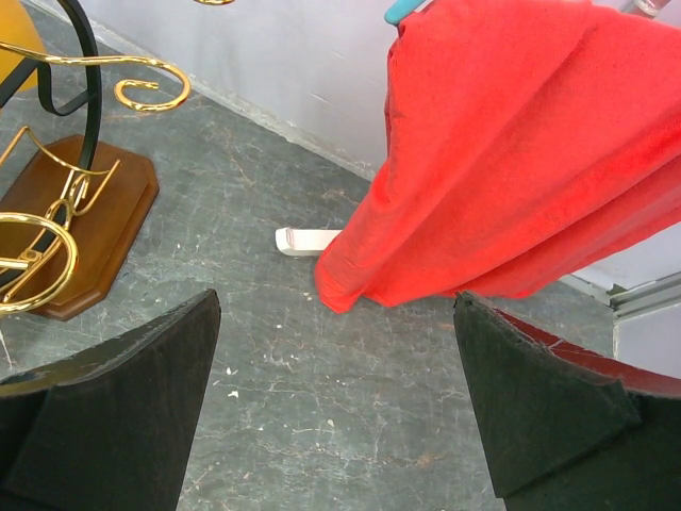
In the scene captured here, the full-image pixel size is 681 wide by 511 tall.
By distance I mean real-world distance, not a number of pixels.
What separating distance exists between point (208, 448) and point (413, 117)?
1.205ft

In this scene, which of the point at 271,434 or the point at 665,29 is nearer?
the point at 665,29

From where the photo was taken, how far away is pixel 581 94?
26.0 centimetres

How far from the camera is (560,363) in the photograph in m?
0.08

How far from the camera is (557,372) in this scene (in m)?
0.08

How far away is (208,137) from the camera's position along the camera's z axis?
566 mm

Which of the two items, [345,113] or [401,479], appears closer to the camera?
[401,479]

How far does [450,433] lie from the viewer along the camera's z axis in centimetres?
50.1

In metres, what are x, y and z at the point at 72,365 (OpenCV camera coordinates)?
(-0.054, 0.022, 0.083)

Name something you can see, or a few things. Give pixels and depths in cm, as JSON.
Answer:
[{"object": "red cloth", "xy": [511, 160], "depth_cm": 31.5}]

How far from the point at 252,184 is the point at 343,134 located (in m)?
0.14

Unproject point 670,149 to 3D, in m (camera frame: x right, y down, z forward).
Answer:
(0.233, -0.076, 0.290)

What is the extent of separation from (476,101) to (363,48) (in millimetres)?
253

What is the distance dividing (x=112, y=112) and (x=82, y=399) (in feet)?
1.88

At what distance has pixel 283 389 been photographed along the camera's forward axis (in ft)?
1.51

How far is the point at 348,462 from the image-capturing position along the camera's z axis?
451 mm

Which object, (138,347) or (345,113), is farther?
(345,113)

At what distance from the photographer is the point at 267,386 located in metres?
0.46
